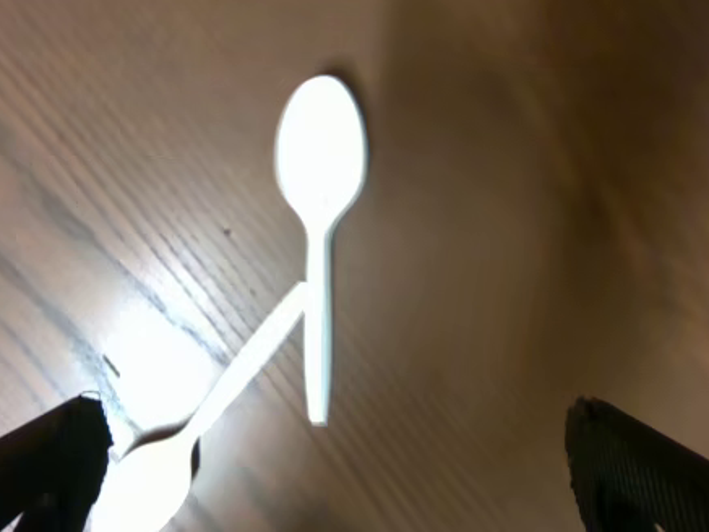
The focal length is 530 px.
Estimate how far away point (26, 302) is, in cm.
25.9
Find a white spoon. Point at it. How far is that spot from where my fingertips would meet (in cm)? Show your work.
Where the fingertips would meet: at (327, 427), depth: about 9.5 cm
White spoon: at (322, 145), depth: about 23.7 cm
Forward = object depth - fingertip depth = 23.7 - 9.5 = 14.2 cm
Right of the fingertips: about -0.4 cm
Down from the fingertips: about -7.7 cm
Total distance = sqrt(forward^2 + right^2 + down^2) = sqrt(14.2^2 + (-0.4)^2 + (-7.7)^2) = 16.2 cm
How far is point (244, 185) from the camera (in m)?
0.249
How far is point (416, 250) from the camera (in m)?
0.256
